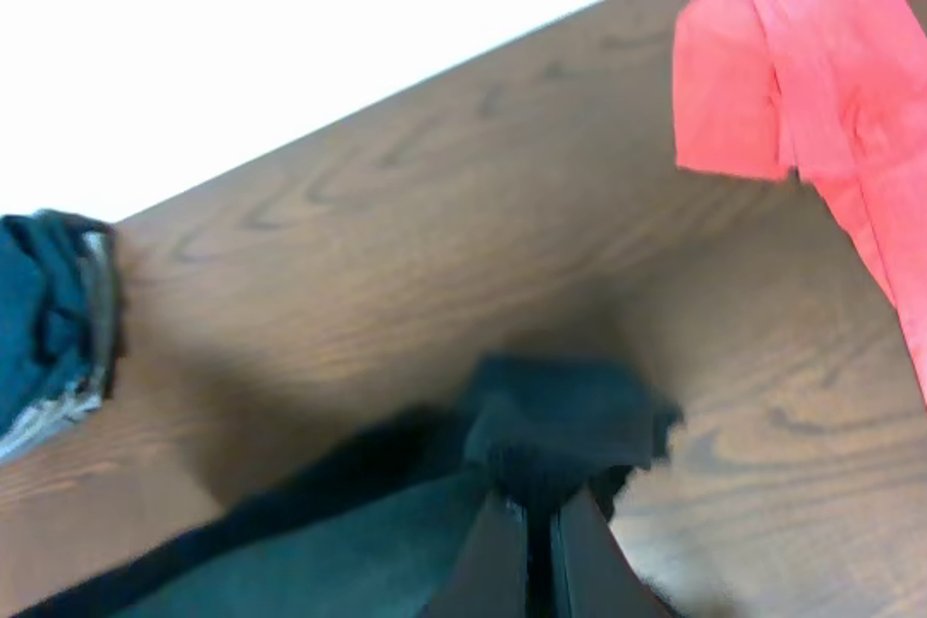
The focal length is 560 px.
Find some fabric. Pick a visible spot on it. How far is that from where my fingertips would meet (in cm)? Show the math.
Where the fingertips would meet: pixel (534, 511), depth ≈ 9.5 cm
Fabric: pixel (54, 301), depth ≈ 66.2 cm
Ahead = object depth − fingertip depth = 66.2 − 9.5 = 56.7 cm
Right of the fingertips ≈ -57.8 cm
Down from the fingertips ≈ -4.1 cm
Distance = √(ahead² + right² + down²) = √(56.7² + (-57.8)² + (-4.1)²) = 81.1 cm
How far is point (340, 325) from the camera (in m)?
0.632
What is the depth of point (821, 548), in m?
0.450
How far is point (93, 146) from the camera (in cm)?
65.2
